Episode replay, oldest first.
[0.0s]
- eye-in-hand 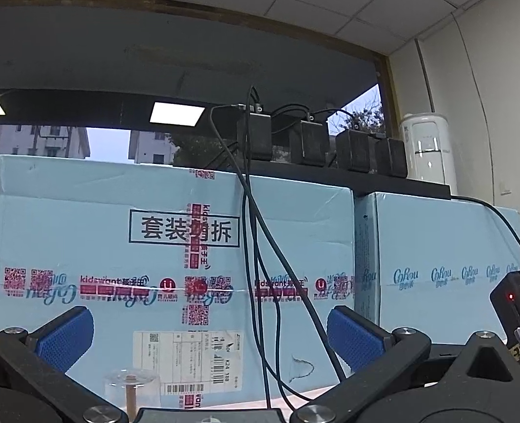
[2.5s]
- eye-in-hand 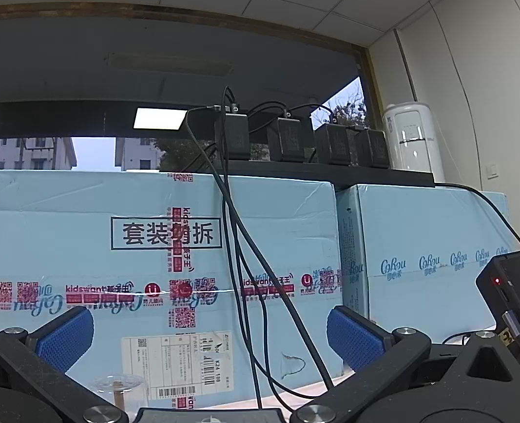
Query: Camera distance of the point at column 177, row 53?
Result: 288.3 centimetres
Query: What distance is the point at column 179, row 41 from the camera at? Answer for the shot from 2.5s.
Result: 272.0 centimetres
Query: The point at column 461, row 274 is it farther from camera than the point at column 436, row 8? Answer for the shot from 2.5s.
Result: No
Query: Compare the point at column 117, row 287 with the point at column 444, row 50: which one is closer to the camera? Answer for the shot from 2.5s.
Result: The point at column 117, row 287
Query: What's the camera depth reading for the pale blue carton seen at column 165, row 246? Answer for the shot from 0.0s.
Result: 40.5 centimetres
